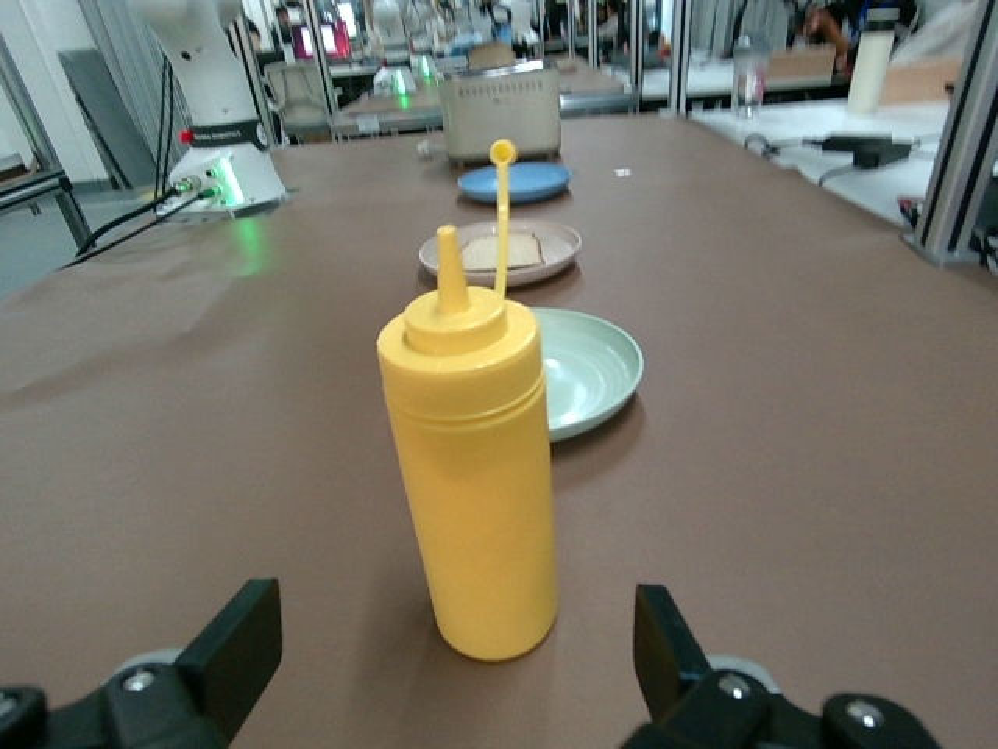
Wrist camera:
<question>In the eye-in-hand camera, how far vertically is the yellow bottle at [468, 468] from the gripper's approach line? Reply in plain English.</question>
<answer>About 1.9 centimeters up.</answer>
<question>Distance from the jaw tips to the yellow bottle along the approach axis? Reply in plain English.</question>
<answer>About 6.2 centimeters.</answer>
